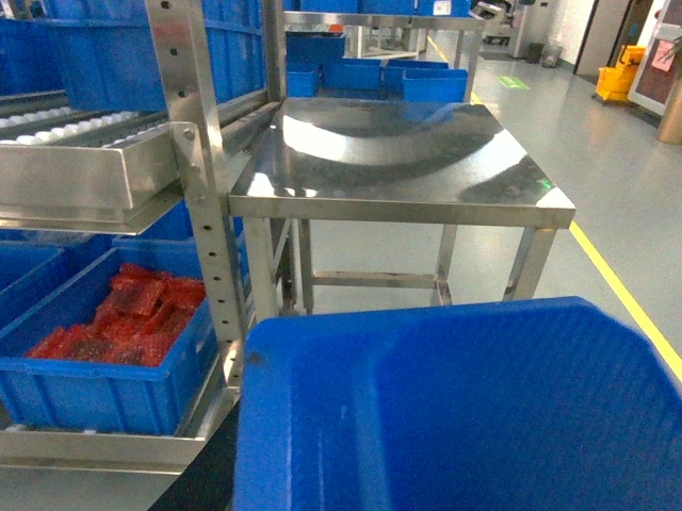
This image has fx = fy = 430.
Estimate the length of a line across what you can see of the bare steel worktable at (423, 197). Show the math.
True size ~ 54.1 cm
Edge pixels: (231, 213), (555, 187)
Size in pixels = sqrt((555 - 231)**2 + (213 - 187)**2) = 325 px
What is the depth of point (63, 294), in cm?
93.8
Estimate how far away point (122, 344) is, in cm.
90.3
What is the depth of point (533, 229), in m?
0.73
